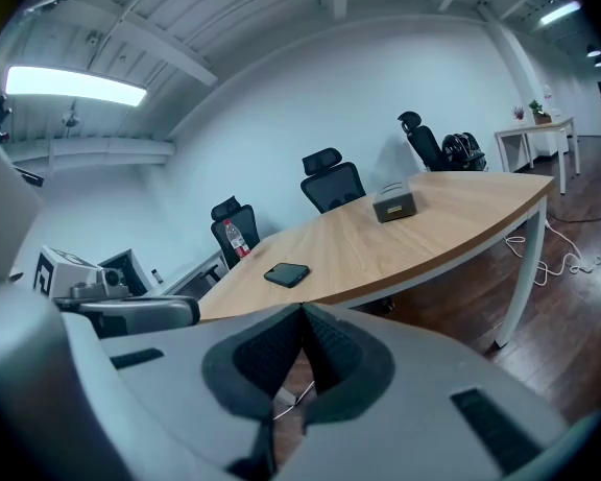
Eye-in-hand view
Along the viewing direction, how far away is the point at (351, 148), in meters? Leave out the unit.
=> 1.478
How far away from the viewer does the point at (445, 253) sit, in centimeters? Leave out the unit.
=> 21.7
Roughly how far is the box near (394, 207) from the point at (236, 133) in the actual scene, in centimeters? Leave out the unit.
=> 197.7
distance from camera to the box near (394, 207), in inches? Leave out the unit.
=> 16.0
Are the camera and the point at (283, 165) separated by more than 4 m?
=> no
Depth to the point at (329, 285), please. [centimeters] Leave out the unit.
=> 31.0
